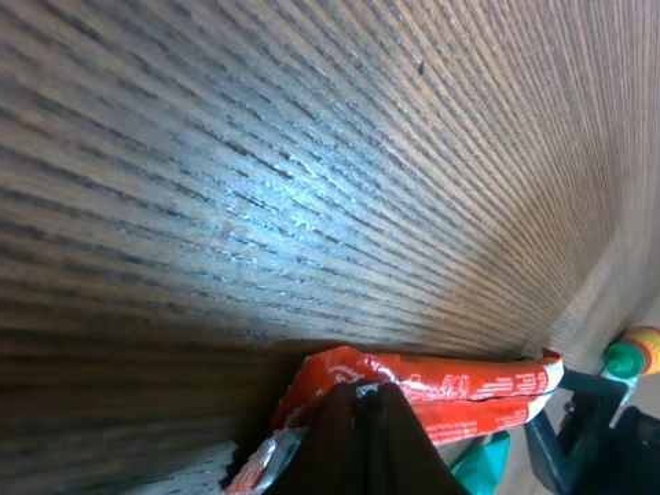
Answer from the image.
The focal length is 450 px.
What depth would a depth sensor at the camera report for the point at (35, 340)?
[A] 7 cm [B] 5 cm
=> B
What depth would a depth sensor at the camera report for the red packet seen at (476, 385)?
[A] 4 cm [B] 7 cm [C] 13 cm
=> C
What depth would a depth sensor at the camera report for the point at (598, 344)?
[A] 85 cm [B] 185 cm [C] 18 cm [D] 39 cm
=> D
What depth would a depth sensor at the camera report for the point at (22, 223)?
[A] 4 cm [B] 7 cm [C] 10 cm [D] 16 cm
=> A
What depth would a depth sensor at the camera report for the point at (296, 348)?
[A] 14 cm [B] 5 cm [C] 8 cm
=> C
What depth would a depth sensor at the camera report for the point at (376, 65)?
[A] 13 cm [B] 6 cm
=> B
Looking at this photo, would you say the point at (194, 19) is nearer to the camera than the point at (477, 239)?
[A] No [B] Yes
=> B
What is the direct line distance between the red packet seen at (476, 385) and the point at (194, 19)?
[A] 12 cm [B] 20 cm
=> A
